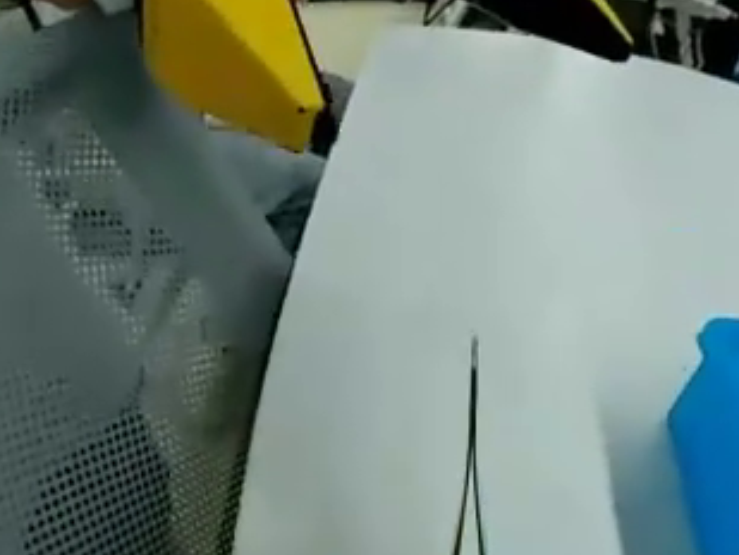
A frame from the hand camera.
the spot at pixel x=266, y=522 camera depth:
15.7 cm
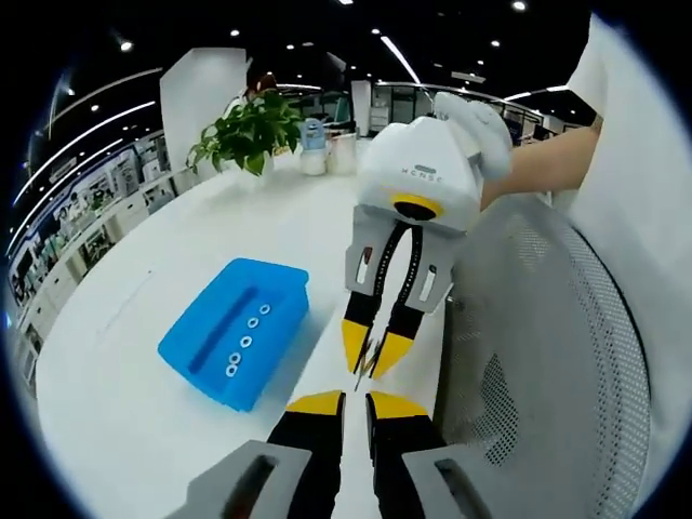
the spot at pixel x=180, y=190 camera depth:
228.2 cm
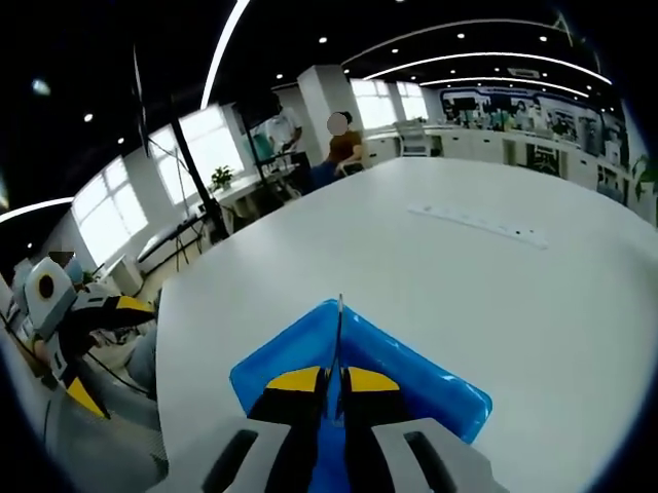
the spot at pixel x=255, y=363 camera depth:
16.9 cm
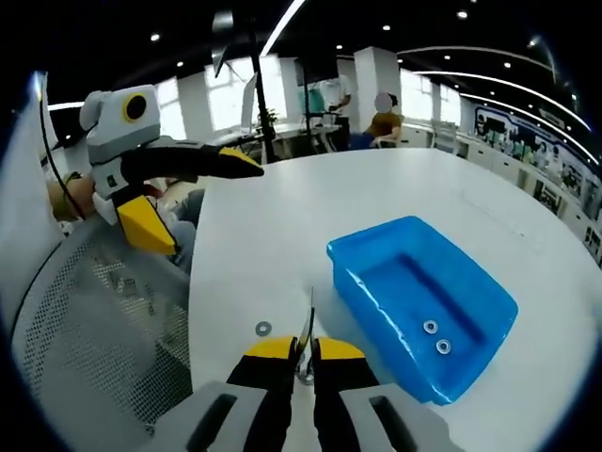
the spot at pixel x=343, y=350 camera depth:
8.6 cm
